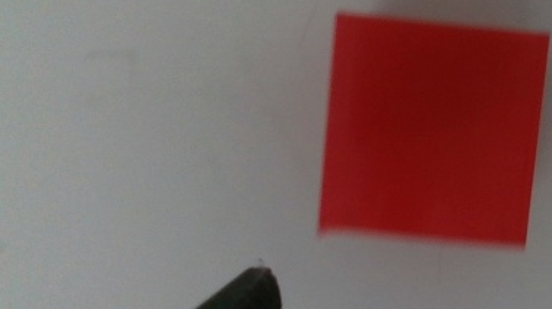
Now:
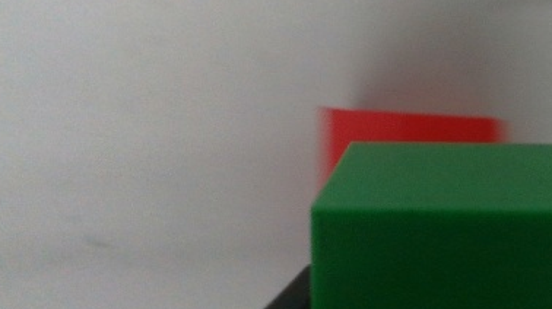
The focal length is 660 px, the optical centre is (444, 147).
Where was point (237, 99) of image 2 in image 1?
out of view
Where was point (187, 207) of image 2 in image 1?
out of view
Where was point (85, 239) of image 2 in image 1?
out of view
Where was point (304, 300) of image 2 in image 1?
on the gripper
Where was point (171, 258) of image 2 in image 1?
out of view
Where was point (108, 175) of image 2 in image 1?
out of view
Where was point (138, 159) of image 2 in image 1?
out of view
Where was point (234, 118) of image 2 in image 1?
out of view
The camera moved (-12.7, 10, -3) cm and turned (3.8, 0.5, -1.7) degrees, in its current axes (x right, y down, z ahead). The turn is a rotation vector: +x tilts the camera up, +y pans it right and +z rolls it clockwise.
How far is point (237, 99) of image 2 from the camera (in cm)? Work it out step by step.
Same point in image 1: out of view, so can't triangulate
Depth ~ 23.2 cm
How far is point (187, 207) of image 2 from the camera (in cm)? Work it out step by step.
Same point in image 1: out of view, so can't triangulate
Depth ~ 23.6 cm
